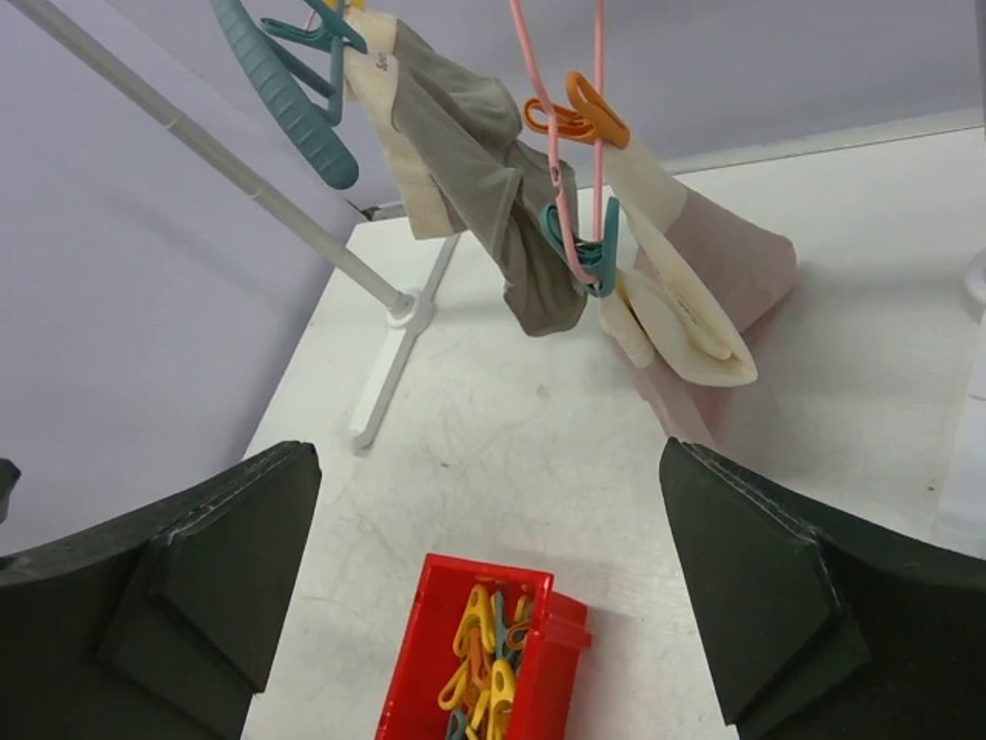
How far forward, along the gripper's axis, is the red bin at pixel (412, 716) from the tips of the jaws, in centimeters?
roughly 1.2 centimeters
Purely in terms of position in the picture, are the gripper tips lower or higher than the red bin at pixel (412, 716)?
higher
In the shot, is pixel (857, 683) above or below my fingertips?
below
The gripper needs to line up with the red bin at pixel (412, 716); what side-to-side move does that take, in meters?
left by 0.056 meters
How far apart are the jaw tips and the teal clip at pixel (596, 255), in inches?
roughly 6.1 inches
